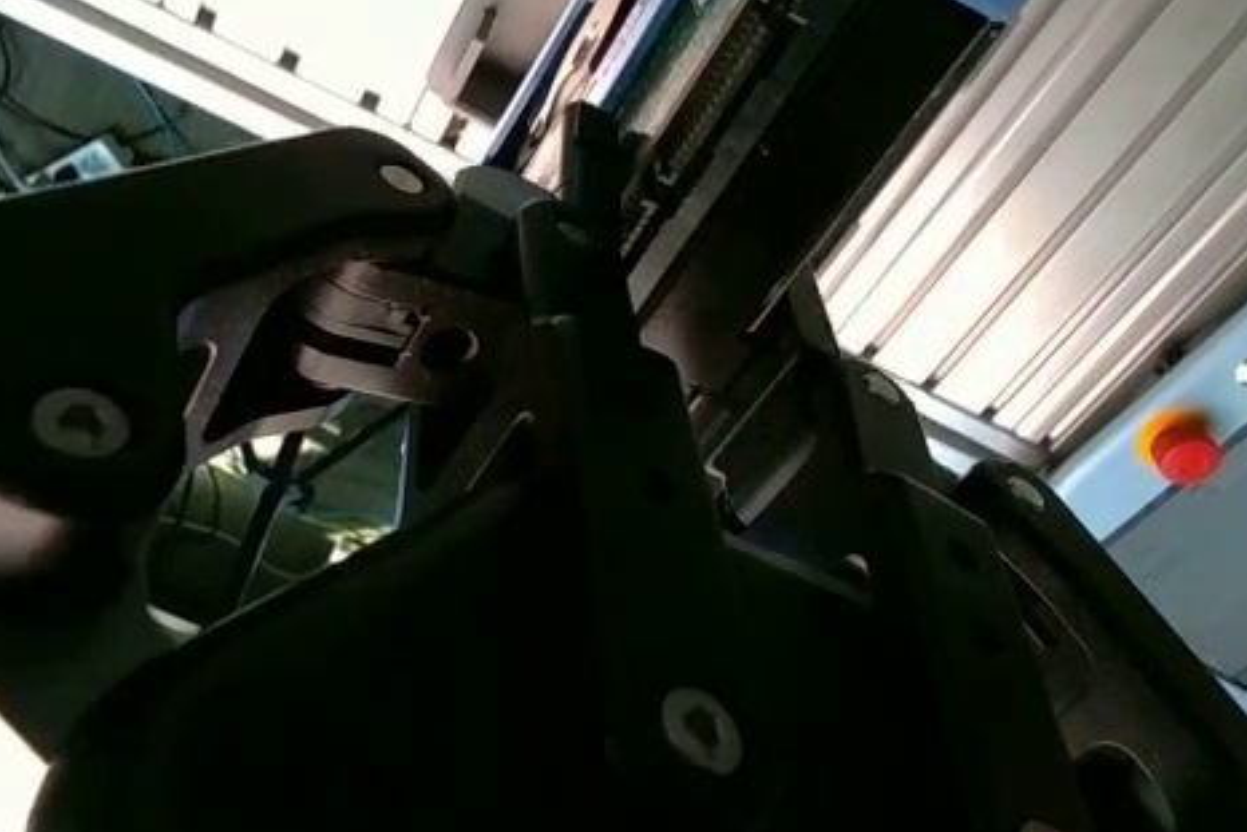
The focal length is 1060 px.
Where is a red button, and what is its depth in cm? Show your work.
Location: (1186, 453)
Edge pixels: (1168, 429), (1206, 480)
Span in the image = √((1206 − 1168)² + (480 − 429)²) = 64 px
Real span ≈ 3.1 cm
Depth = focal length × real span / span in the image = 1060 × 3.1 / 64 = 51.3 cm
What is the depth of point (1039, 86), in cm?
47.2
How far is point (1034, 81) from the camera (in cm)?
47.1
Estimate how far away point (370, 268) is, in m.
0.105
